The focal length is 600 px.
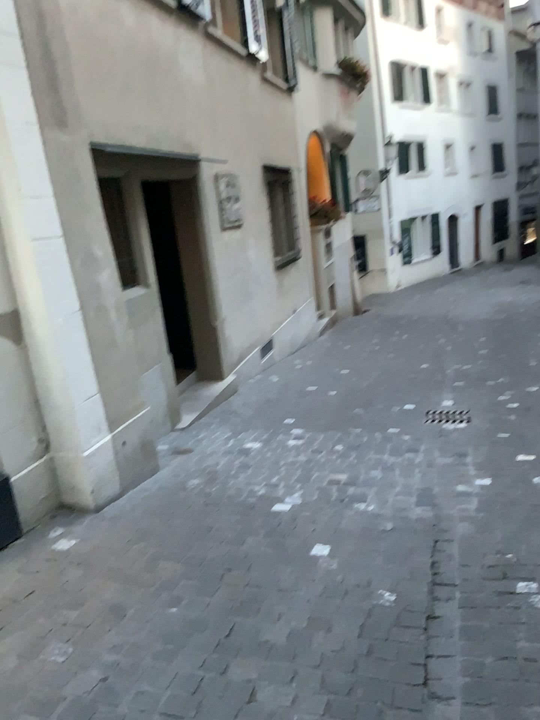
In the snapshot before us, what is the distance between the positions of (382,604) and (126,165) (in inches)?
148

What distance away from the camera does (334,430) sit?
4773 millimetres

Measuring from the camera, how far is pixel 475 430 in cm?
449

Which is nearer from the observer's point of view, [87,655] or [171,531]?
[87,655]

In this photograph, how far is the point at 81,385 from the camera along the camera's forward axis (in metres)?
3.23

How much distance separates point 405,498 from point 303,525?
65 centimetres

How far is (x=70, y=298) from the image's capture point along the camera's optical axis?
10.4ft

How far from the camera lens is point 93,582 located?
253 centimetres

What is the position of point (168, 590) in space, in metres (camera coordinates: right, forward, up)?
(-0.41, 2.44, -0.98)

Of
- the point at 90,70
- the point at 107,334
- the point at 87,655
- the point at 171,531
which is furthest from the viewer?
the point at 90,70

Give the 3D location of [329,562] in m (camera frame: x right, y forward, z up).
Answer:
(0.26, 2.62, -0.92)

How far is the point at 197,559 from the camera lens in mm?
2689

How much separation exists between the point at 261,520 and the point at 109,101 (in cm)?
326

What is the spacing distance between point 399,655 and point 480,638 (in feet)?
0.99

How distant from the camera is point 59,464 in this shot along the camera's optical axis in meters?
3.29

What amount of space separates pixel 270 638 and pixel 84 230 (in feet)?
7.61

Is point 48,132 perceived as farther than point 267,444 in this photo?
No

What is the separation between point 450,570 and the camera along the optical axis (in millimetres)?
2500

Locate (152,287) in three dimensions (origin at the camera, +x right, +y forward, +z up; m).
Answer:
(-0.97, 4.95, 0.54)

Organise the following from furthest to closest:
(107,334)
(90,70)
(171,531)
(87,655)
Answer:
(90,70) > (107,334) > (171,531) > (87,655)

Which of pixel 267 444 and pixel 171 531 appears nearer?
pixel 171 531

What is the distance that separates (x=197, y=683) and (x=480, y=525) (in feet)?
5.31

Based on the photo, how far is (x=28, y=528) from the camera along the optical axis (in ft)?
10.0
